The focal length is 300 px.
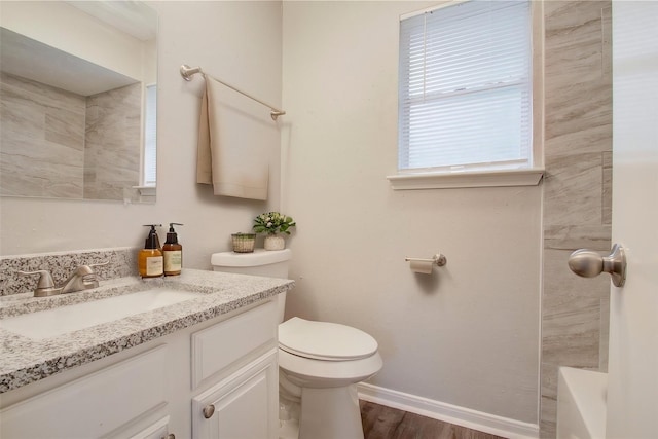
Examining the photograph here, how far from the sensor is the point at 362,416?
4.78 ft

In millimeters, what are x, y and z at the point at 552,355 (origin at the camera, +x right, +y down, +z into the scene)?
(929, 564, 1235)

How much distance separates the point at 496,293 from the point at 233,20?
6.04 feet

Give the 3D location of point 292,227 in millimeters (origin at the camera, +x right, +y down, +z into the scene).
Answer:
(-221, 50, 1802)

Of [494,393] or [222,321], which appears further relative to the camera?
[494,393]

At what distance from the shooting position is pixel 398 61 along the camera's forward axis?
5.05ft

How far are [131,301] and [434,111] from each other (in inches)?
59.3

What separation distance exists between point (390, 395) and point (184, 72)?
180cm

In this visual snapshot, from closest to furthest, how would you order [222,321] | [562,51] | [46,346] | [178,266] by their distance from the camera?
[46,346], [222,321], [178,266], [562,51]

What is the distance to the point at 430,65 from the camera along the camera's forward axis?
4.98 feet

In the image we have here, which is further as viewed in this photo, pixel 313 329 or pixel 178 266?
pixel 313 329

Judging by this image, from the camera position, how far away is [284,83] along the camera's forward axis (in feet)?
6.07

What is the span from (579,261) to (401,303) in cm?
114

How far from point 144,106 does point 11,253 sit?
613 mm

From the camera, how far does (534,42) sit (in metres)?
1.30

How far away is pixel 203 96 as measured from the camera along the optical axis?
1.33 meters

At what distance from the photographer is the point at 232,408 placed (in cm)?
74

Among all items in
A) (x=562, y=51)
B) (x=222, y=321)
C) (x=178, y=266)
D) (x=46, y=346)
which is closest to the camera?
(x=46, y=346)

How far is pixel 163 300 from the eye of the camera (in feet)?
2.89

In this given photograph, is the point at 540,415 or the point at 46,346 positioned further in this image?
the point at 540,415

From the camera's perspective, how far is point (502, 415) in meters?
1.34

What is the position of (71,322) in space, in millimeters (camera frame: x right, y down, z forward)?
(-617, 246, 713)

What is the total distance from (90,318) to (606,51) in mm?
1945
